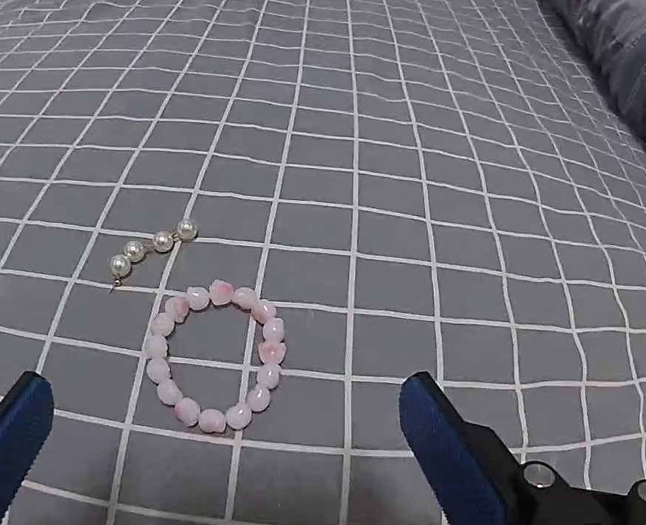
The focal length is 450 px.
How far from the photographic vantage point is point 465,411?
0.714 feet

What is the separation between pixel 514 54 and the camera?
50.4 cm

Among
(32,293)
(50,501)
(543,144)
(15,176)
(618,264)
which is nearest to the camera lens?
(50,501)

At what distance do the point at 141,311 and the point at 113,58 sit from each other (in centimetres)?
27.4

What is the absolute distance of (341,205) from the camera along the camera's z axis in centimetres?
28.6

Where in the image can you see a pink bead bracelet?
(216,355)

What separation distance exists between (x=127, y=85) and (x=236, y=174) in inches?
5.69

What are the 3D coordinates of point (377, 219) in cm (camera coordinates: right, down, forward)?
(3.5, -2.6, 28.3)

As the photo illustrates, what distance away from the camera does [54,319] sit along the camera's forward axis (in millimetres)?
201

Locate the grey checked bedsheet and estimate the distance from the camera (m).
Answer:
(293, 71), 0.382 m

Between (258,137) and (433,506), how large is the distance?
259mm

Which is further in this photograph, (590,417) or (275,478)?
(590,417)

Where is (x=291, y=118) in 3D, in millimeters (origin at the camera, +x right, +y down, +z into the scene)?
(-22, -111, 337)

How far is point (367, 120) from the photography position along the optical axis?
35.2 centimetres

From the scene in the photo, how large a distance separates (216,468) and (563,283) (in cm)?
24.3

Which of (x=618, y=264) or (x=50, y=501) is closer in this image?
(x=50, y=501)

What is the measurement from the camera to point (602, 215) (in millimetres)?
334

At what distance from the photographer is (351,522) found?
0.582 feet

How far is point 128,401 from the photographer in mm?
187
